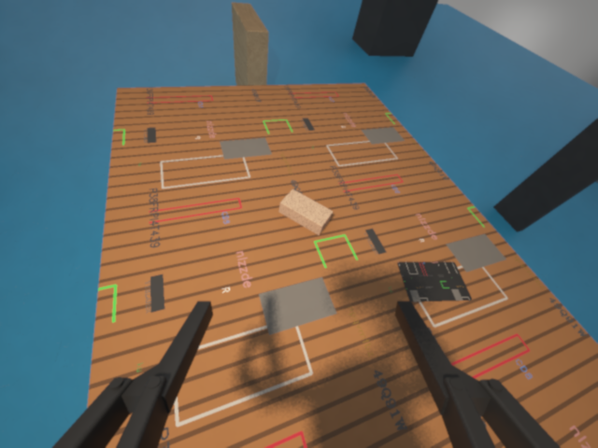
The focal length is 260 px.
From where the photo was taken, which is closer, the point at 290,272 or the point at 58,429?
the point at 290,272

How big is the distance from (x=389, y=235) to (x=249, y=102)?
0.378 metres

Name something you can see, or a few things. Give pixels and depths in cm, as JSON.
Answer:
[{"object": "box", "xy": [306, 211], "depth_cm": 34.2}, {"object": "card", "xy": [433, 281], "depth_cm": 33.2}]

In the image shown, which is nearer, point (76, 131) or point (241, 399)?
point (241, 399)

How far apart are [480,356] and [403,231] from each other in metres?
0.169

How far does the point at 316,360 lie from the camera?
25.9 cm

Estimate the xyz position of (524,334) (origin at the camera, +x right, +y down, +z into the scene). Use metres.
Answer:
(0.270, 0.132, 0.308)

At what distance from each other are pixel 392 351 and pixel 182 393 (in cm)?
20.9

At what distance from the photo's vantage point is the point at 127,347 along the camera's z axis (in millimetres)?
242

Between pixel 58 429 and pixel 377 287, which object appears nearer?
pixel 377 287

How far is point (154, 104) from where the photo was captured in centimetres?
46.8

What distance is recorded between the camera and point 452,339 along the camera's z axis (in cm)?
29.2

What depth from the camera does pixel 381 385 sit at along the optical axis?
254 mm

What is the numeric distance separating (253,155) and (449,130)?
212.1 centimetres

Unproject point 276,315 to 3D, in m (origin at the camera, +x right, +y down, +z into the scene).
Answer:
(-0.025, 0.099, 0.279)

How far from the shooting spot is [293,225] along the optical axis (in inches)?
13.91

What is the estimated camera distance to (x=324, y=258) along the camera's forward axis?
330mm

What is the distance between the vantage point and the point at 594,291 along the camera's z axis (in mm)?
1286
